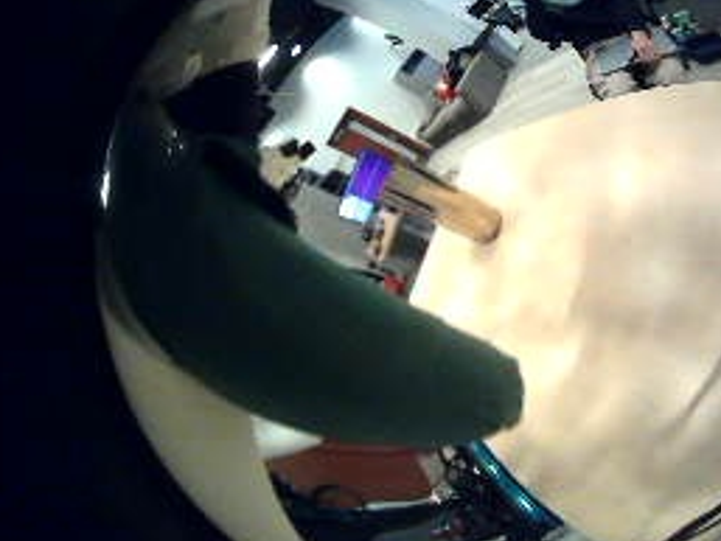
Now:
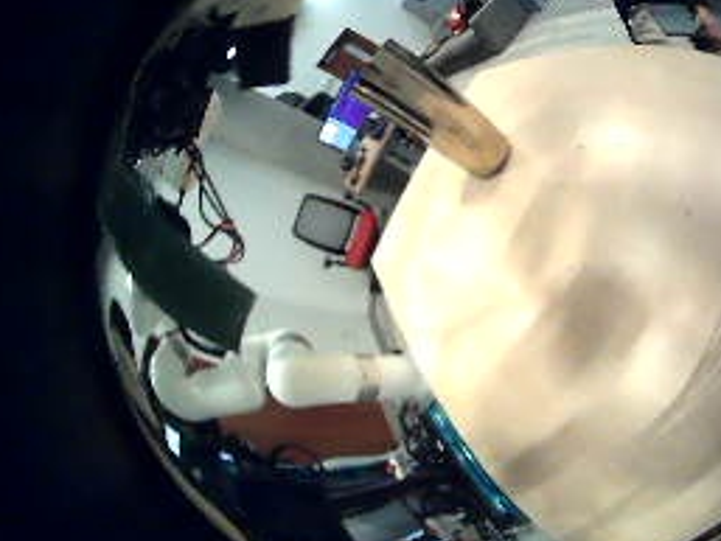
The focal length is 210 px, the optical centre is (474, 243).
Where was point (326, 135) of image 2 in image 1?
[346, 211]
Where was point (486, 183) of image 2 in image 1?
[488, 247]
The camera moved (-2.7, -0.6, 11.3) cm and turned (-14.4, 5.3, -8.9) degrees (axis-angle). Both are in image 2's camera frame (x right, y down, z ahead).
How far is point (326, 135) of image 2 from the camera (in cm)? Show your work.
In image 1: (346, 211)
Lens distortion: too large to triangulate
Depth by eye: about 159.0 cm
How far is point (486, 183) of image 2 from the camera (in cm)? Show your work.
In image 1: (488, 247)
Lens distortion: small
Without the rotation = (488, 247) rotated by (14.4, -5.3, 8.9) degrees = (472, 194)
Shift in x = 472 - 486 = -14 px
Pixels from centre = 472 - 474 = -2 px
Depth = (focal length * move right - pixels from centre * move ahead) / shift = (210 * (-2.7) - (-2) * 11.3) / (-14) = (-567 - (-22.6)) / (-14) = -544.4 / (-14) = 38.9 cm
